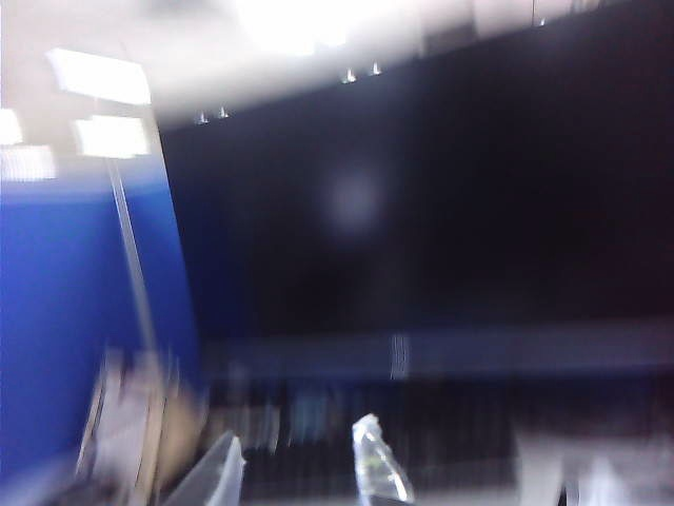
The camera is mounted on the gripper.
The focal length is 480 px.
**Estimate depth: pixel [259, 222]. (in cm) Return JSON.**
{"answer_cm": 63.4}

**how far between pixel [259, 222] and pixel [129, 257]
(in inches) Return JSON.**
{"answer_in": 12.6}

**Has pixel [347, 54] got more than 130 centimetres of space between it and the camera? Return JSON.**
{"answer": false}

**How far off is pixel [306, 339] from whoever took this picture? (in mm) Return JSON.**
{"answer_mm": 640}

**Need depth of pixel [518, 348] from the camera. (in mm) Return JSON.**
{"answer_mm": 546}

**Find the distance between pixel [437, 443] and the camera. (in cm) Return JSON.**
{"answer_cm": 57.1}

